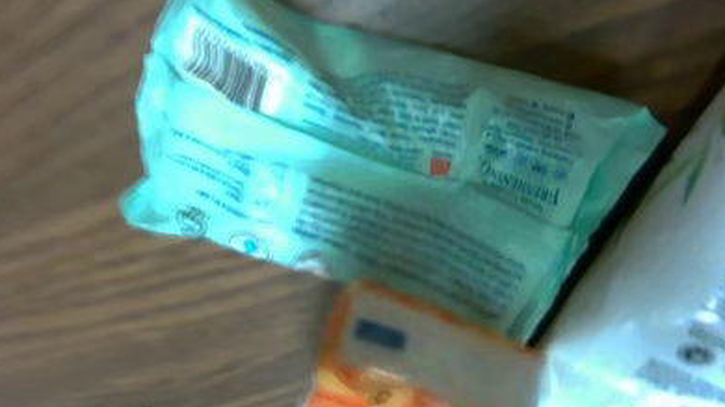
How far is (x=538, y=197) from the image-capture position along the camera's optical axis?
0.154 meters

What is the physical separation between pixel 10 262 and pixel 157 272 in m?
0.060

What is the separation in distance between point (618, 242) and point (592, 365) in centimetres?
3.3

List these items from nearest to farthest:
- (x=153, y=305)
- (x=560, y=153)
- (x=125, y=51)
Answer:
(x=560, y=153) < (x=125, y=51) < (x=153, y=305)

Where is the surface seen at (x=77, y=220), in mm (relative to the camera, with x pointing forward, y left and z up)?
(203, 99, -6)

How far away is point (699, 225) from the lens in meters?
0.142

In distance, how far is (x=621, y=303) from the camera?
0.154 meters

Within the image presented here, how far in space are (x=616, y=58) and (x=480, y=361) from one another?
8.5cm

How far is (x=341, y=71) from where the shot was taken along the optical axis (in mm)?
151

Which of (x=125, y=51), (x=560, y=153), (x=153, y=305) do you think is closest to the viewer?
(x=560, y=153)

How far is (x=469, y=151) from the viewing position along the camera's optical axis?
150mm

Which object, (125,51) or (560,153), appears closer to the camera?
(560,153)

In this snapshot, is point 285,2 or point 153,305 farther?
point 153,305

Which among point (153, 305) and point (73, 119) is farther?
point (153, 305)

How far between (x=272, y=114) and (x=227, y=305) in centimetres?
8.9

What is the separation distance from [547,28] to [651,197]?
5.0 centimetres

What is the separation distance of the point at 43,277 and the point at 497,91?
6.79 inches

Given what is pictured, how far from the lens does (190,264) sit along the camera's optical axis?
20.2 centimetres

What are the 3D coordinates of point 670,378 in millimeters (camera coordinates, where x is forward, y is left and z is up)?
(155, -77, -44)

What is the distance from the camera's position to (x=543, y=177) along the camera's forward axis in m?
0.152

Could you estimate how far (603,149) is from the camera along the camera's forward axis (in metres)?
0.150

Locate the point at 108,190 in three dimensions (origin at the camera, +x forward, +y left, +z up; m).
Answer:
(0.196, 0.085, 0.004)

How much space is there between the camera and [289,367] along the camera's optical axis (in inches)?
8.39
